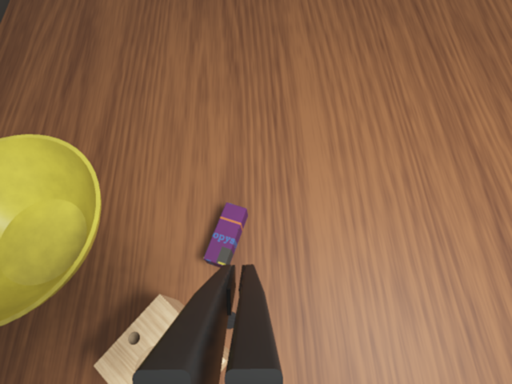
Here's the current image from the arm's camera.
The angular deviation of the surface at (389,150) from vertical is 90°.
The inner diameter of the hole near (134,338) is 1.2 centimeters.
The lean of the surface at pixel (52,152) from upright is 30°.
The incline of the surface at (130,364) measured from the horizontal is 0°.
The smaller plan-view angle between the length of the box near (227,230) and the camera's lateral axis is 71°.
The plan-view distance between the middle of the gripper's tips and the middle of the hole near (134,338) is 11.8 centimeters.
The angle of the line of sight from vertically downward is 24°.
